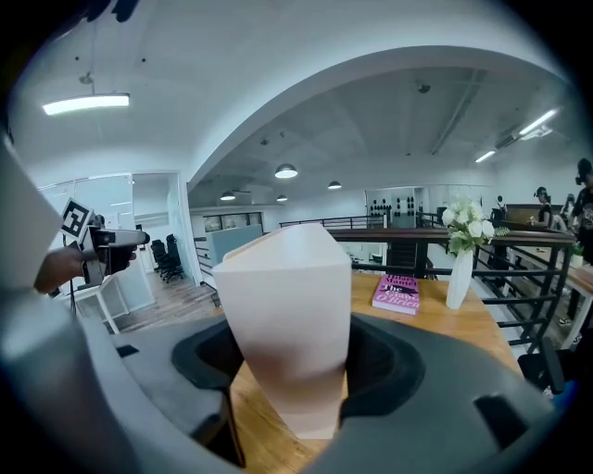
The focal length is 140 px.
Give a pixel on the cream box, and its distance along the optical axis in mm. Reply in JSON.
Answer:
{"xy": [286, 315], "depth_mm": 65}

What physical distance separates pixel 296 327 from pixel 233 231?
51.1 cm

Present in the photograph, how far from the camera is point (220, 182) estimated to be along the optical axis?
5.10 meters

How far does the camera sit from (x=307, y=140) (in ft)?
11.60

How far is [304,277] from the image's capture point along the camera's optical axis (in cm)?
6.3

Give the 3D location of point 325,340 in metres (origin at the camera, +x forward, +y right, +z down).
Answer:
(0.068, 0.017, 0.053)

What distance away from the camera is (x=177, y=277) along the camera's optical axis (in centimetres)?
309.7

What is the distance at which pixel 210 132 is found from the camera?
1498mm

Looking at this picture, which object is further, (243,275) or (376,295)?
(376,295)

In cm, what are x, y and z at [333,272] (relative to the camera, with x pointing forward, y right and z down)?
(6.3, 1.7, 1.3)

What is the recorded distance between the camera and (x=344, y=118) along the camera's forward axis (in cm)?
262.2

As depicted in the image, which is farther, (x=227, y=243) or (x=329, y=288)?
(x=227, y=243)

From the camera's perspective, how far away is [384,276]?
0.59 m

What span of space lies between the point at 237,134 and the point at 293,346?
1844mm

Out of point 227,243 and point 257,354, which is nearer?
point 257,354

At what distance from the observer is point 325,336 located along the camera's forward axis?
0.221 ft

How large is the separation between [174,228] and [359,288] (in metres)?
3.92

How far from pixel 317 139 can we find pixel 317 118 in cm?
94.1
